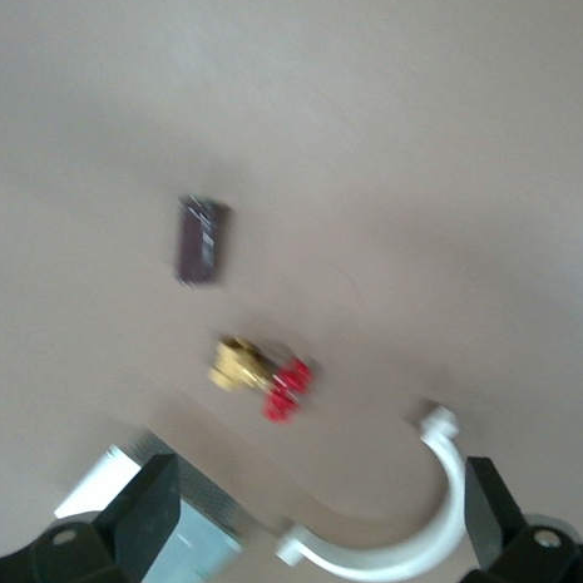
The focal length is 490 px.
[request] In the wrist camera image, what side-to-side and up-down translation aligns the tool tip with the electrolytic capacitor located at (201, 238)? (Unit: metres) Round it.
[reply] 0.10 to the left, 0.09 up
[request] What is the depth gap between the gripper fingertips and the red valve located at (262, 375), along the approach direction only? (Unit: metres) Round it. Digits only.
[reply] 0.21
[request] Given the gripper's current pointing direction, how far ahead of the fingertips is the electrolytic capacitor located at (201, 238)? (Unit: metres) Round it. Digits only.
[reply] 0.20
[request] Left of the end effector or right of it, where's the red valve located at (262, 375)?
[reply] left
